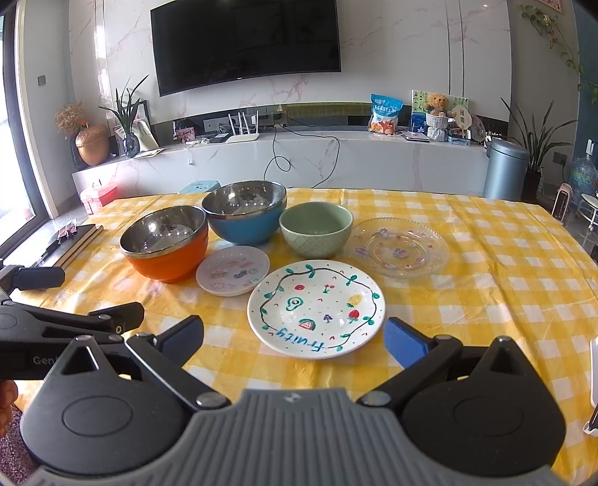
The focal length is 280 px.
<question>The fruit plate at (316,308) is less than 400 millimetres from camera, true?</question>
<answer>Yes.</answer>
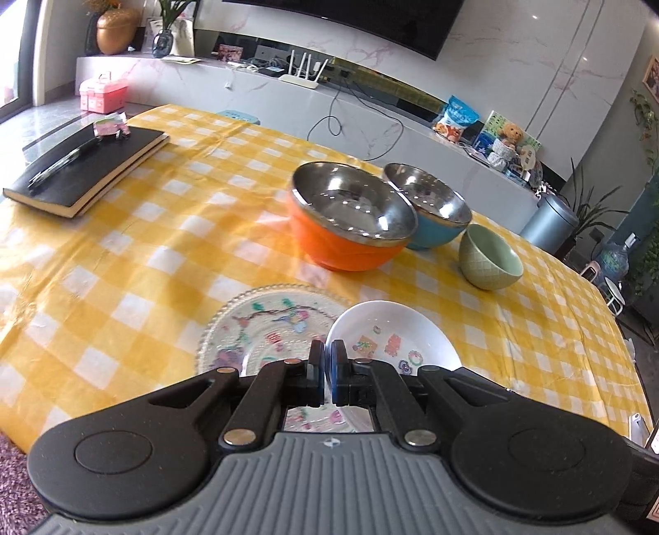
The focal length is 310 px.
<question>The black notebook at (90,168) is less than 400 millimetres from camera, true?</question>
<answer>Yes.</answer>
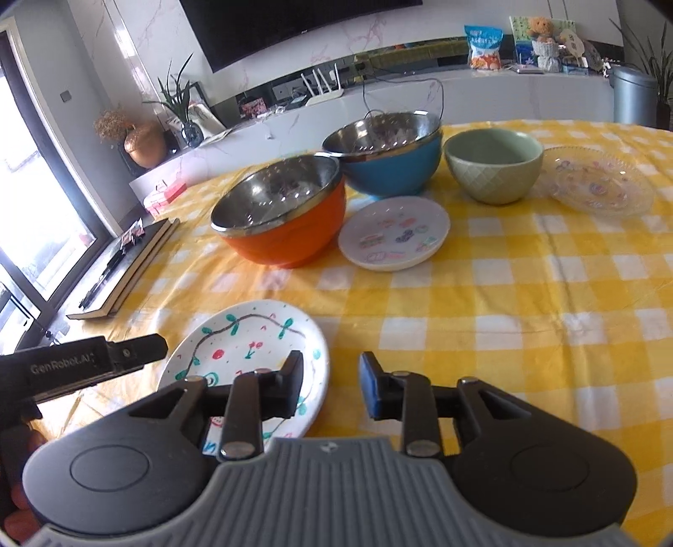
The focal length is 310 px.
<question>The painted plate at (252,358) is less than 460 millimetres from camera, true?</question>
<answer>Yes.</answer>
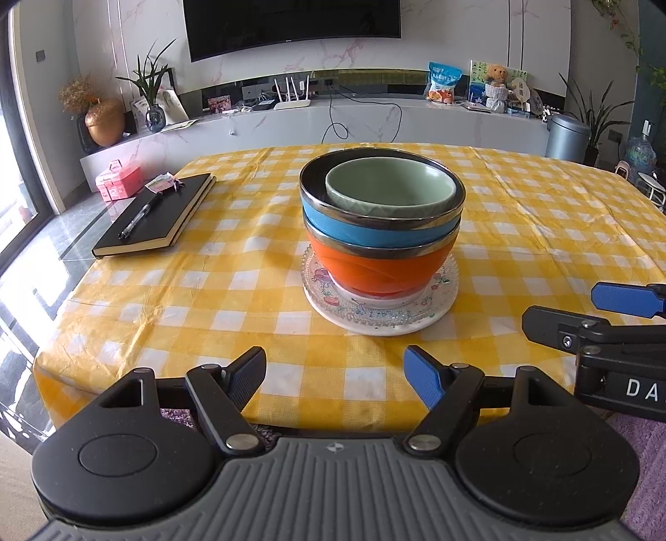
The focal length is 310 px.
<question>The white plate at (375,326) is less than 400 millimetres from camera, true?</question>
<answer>Yes.</answer>
